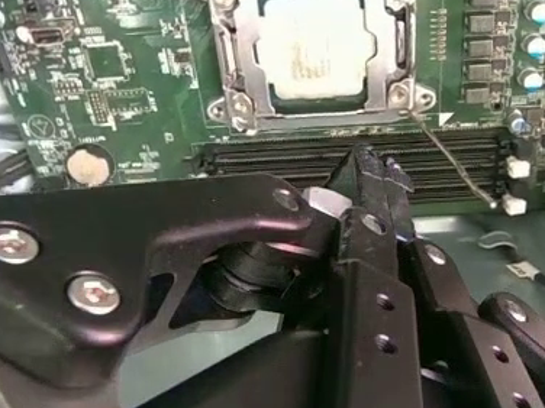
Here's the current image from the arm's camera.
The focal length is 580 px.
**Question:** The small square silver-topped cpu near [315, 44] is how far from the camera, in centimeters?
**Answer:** ~23.7cm.

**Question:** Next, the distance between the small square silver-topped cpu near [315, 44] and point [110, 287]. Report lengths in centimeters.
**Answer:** ~18.4cm.

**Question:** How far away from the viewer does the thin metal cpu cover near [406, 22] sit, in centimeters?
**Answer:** ~23.3cm.

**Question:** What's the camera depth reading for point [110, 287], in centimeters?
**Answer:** ~7.4cm.

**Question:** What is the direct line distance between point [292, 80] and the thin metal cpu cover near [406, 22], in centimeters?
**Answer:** ~5.3cm.

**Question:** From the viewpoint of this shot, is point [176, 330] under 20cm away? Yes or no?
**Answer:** Yes.

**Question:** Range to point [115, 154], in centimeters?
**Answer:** ~28.4cm.

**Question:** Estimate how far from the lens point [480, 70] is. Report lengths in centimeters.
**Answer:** ~23.7cm.

